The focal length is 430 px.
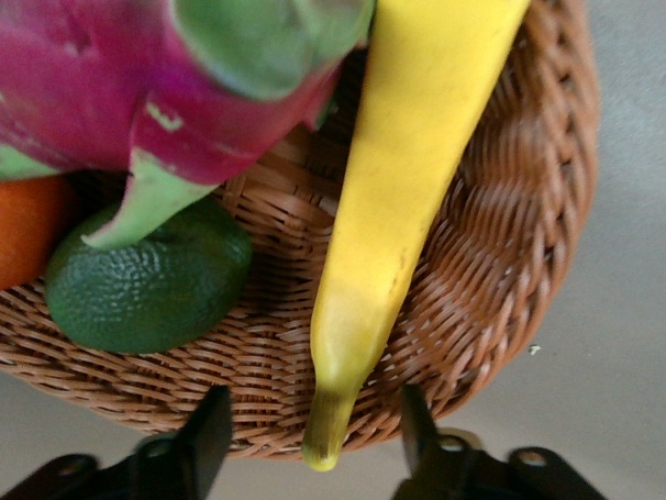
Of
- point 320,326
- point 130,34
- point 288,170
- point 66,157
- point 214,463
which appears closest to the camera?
point 130,34

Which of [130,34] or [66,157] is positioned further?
[66,157]

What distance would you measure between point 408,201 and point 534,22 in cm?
6.1

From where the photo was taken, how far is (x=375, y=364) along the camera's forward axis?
0.172m

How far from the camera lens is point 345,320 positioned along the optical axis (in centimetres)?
16.2

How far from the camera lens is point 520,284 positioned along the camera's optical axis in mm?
138

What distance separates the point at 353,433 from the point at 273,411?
4.0 centimetres

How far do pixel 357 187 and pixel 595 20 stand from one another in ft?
0.410

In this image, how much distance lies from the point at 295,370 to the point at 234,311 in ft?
0.153

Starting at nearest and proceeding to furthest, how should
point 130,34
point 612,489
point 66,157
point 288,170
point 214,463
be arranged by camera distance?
point 130,34, point 66,157, point 214,463, point 288,170, point 612,489

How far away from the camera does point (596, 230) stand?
0.199 m

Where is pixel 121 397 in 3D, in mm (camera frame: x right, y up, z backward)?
(-94, -66, -190)

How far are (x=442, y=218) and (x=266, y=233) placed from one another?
3.23 inches

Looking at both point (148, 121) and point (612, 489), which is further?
point (612, 489)

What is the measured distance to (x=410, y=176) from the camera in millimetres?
134

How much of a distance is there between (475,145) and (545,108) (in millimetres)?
40

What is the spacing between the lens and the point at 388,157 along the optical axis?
0.131 metres

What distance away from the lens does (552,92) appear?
0.388ft

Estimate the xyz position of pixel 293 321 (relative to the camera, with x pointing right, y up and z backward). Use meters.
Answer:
(-0.020, -0.037, -0.218)

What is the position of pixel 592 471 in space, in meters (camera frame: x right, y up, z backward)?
(0.155, -0.133, -0.248)

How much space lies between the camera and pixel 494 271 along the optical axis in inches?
5.90

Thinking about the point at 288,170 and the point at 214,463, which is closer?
the point at 214,463

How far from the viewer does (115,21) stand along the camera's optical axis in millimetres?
81
